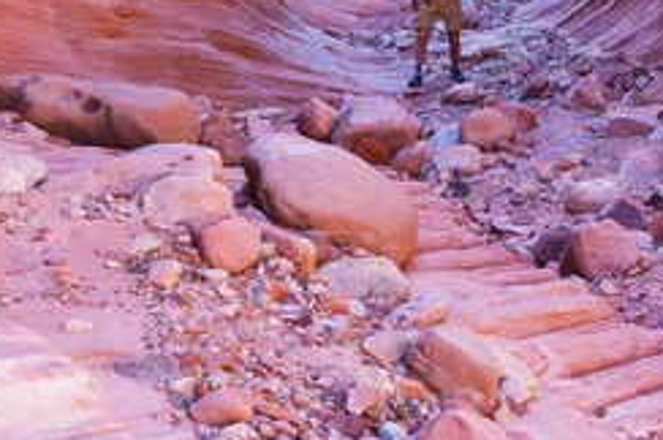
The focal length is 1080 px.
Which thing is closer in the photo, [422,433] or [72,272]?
[422,433]

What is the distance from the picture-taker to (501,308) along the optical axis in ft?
15.2

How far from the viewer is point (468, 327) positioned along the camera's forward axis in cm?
440

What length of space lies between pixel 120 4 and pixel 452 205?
11.8 feet

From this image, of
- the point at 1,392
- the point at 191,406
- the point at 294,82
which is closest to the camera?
the point at 1,392

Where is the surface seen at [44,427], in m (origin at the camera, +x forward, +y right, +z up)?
(2.40, -0.59, -0.42)

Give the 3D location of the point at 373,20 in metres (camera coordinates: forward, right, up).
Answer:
(13.44, 0.53, 2.50)

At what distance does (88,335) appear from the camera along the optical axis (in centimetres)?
352

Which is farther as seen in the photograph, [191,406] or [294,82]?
[294,82]

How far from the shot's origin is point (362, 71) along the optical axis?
10.4 metres

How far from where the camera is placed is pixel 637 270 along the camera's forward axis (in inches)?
204

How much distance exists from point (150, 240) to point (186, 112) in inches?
85.0

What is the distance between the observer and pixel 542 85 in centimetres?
917

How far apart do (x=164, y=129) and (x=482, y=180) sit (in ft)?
6.38

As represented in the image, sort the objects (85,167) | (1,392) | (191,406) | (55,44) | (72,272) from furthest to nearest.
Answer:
1. (55,44)
2. (85,167)
3. (72,272)
4. (191,406)
5. (1,392)

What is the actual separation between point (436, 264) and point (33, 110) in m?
2.55

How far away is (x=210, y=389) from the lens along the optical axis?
10.8 feet

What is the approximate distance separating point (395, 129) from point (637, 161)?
157 centimetres

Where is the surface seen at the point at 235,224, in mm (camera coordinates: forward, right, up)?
(4299, -367, -9)

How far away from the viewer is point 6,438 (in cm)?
230

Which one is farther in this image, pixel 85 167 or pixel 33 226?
pixel 85 167

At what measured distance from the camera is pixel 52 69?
758cm

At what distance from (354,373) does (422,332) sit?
1.14 ft
